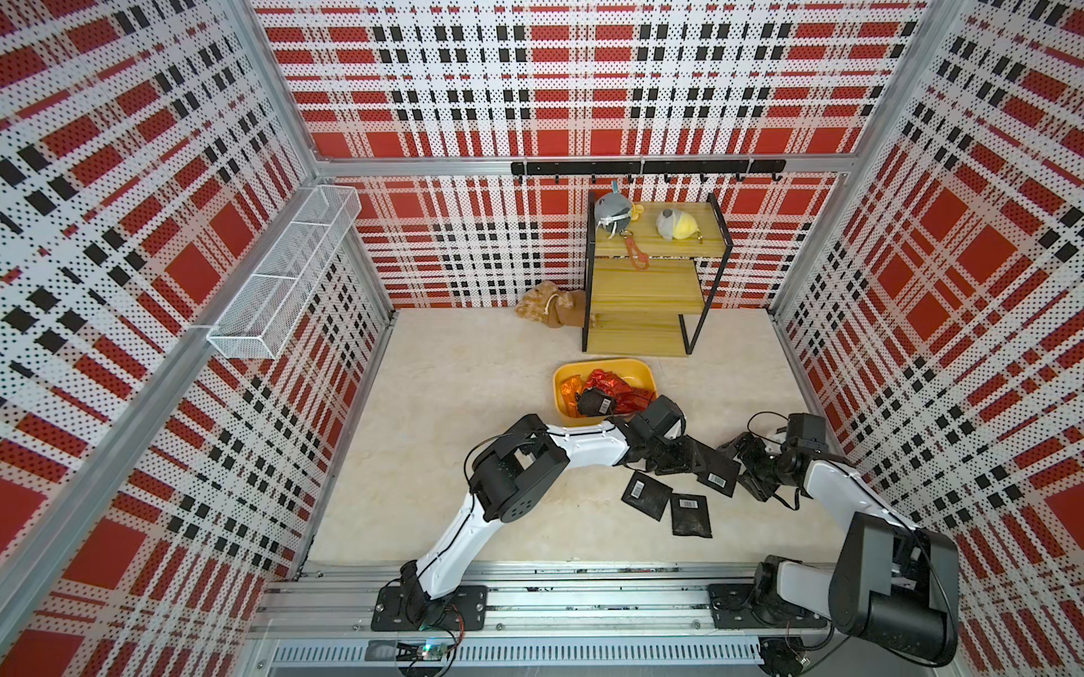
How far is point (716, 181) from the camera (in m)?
0.980
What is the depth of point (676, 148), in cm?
91.3
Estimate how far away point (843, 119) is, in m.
0.865
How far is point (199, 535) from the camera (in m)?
0.637
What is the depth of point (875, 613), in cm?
41.6
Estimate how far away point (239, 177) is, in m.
0.725
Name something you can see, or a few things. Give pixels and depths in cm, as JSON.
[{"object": "orange red strap", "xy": [641, 260], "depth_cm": 86.1}, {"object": "grey plush toy", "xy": [613, 211], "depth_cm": 86.7}, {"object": "brown plush toy", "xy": [557, 308], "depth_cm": 111.1}, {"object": "yellow white plush toy", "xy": [672, 223], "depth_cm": 86.6}, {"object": "white wire mesh basket", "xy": [258, 322], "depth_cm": 69.7}, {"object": "black hook rail", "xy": [521, 167], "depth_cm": 89.8}]
